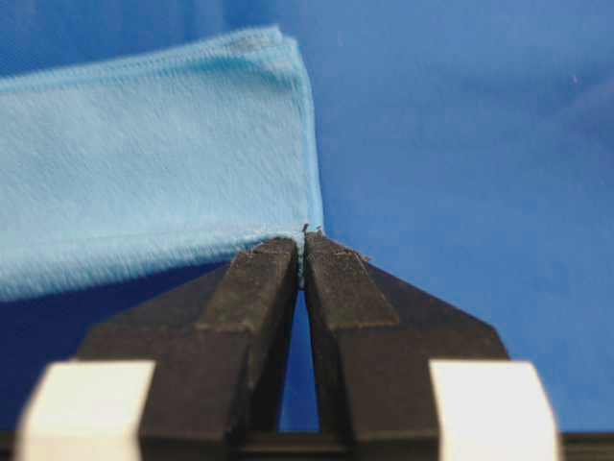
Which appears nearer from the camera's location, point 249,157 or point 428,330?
point 428,330

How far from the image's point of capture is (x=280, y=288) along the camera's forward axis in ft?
0.39

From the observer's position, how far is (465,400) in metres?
0.07

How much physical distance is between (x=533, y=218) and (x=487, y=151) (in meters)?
0.03

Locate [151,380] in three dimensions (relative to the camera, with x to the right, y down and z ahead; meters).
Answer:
(-0.019, 0.020, 0.079)

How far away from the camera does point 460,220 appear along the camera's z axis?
0.657 feet

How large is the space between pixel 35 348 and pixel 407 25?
0.535 feet

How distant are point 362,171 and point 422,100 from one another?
0.03 m

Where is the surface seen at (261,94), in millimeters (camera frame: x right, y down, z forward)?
(-11, -42, 194)

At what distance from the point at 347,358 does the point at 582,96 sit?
164 mm

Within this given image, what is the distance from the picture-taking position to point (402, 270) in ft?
0.64

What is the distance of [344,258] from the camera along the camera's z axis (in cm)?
13.4

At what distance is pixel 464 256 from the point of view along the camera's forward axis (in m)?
0.20

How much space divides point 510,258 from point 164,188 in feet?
0.37

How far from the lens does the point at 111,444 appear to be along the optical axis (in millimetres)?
69

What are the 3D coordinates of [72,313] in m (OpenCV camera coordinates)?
(-0.067, 0.026, 0.184)

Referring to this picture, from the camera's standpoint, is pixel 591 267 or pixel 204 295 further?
pixel 591 267

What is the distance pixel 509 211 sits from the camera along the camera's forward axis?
0.659ft

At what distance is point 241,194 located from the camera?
0.18 meters

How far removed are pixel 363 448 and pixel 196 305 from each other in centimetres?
4.0

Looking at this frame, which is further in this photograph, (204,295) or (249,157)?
(249,157)
